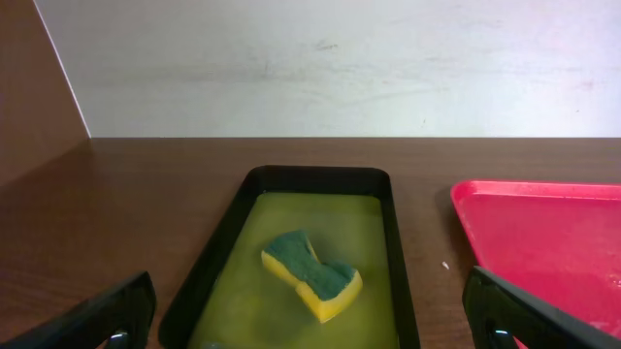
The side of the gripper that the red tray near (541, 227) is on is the right.
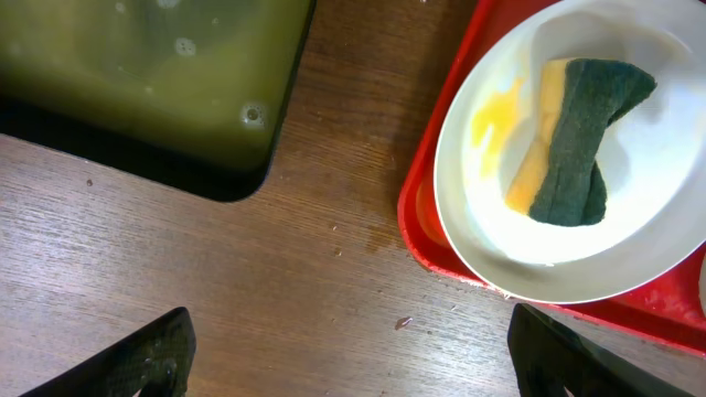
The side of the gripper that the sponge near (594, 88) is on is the right.
